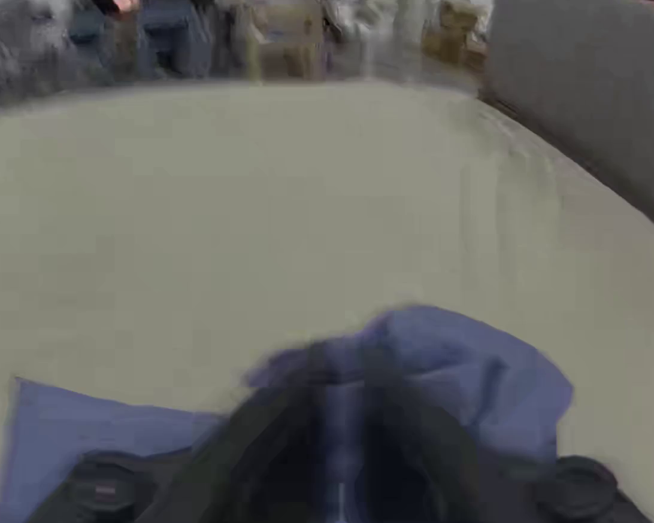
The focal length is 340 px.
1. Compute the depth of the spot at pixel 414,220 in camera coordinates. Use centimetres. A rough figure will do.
56 cm
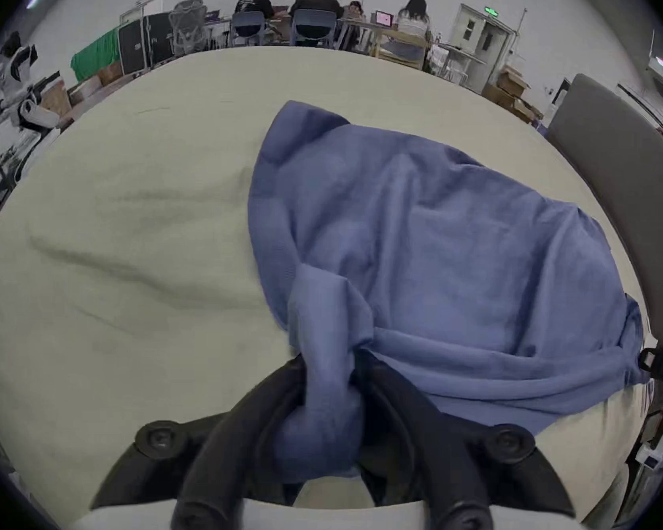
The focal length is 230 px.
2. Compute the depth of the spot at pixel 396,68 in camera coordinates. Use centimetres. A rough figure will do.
64 cm
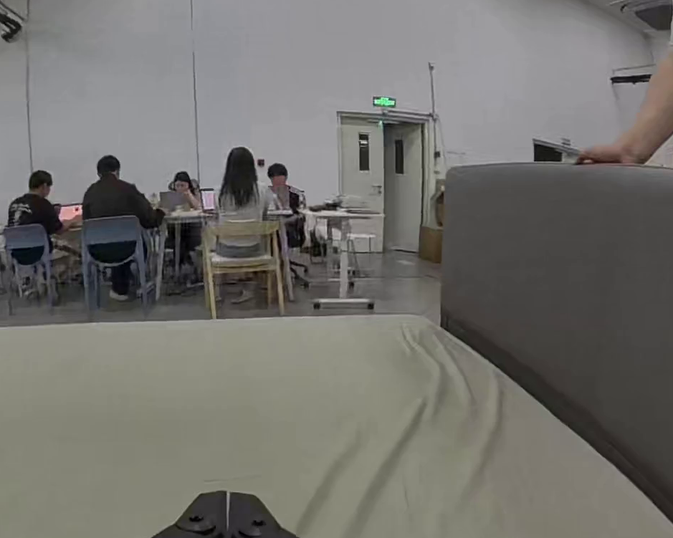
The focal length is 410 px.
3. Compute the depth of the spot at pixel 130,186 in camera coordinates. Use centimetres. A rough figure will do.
290 cm
